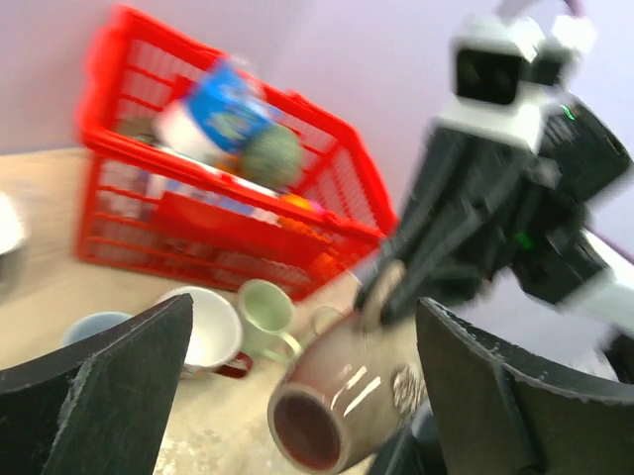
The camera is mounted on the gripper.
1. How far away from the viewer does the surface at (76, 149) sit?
25.2 inches
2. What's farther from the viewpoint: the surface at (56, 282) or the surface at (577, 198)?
the surface at (56, 282)
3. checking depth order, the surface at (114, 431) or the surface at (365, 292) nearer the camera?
the surface at (114, 431)
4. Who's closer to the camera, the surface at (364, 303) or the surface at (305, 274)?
the surface at (364, 303)
